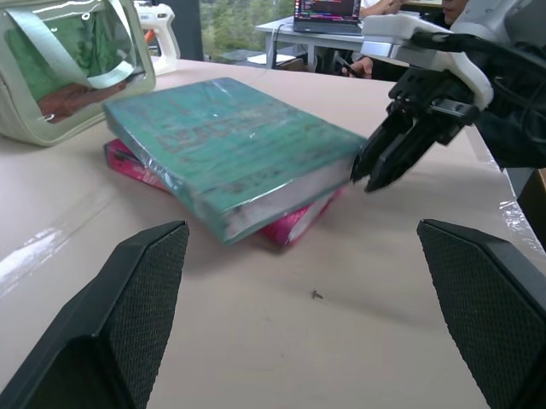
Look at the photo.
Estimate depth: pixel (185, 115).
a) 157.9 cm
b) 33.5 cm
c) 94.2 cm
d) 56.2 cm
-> b
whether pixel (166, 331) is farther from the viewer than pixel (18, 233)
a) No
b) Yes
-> a
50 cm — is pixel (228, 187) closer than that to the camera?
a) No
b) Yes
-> b
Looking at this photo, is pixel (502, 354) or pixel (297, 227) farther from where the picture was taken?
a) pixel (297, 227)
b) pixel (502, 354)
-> a
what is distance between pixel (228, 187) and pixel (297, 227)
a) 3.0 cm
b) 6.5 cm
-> b
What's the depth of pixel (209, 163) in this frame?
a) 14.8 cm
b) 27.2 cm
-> b
